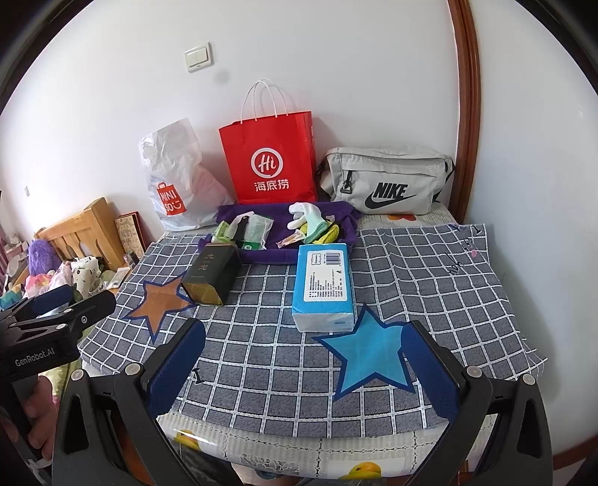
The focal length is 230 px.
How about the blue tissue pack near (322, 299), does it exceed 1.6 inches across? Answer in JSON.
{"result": true}
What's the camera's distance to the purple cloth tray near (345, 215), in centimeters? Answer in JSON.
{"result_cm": 54.6}
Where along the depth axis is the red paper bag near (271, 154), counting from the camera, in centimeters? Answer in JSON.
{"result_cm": 54.7}
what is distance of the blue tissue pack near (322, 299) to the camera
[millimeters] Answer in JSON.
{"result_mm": 334}
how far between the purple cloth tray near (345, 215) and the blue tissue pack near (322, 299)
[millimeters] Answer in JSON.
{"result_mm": 277}
